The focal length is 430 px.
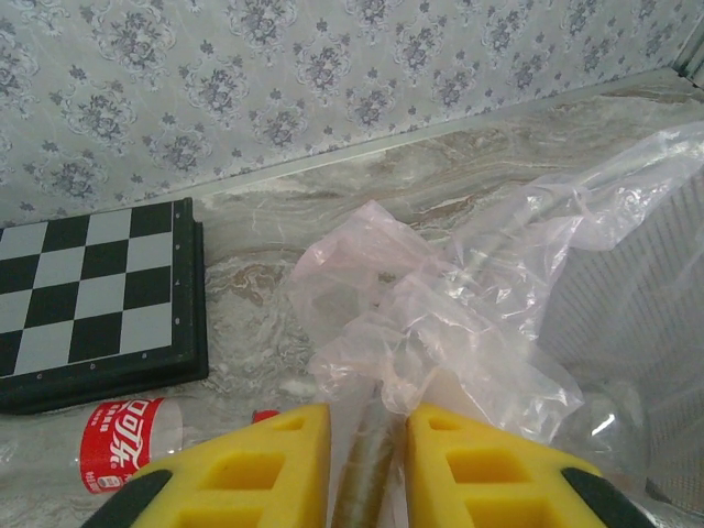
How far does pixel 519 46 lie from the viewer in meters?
0.547

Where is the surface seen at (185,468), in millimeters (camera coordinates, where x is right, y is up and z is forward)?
(-26, -30, 64)

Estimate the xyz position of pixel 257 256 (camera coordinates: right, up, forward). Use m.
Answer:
(-0.103, 0.008, 0.448)

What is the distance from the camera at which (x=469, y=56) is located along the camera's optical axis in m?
0.530

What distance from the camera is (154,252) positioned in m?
0.399

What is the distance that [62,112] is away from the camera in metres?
0.404

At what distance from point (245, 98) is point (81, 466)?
367 mm

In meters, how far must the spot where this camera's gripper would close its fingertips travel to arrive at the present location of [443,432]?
0.024

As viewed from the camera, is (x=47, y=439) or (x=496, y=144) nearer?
(x=47, y=439)

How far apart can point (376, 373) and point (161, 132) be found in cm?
45.8

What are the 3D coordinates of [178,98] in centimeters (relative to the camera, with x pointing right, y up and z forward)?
(-18.2, 16.9, 43.6)

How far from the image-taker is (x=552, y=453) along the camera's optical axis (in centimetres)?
6.7

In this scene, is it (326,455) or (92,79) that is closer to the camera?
(326,455)

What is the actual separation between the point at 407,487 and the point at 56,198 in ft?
1.742

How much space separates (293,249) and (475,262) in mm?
366

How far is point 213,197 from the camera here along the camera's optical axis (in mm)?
496

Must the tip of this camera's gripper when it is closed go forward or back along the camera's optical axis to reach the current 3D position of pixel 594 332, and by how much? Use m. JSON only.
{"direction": "forward", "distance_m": 0.082}

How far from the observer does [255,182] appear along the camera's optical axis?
512mm

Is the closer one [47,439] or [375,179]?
[47,439]

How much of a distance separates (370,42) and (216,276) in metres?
0.300

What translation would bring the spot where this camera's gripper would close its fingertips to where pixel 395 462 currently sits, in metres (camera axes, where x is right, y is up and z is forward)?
(0.006, -0.003, -0.010)

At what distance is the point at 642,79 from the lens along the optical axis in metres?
0.650

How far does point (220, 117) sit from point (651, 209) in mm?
448

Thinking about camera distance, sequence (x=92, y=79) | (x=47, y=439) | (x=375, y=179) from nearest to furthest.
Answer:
(x=47, y=439), (x=92, y=79), (x=375, y=179)

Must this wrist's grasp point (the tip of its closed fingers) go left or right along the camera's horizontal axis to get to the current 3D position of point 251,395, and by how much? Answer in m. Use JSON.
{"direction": "left", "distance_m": 0.091}

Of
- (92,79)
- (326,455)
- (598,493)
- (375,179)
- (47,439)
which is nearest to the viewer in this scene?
(598,493)

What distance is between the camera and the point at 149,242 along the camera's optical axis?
40.6 centimetres
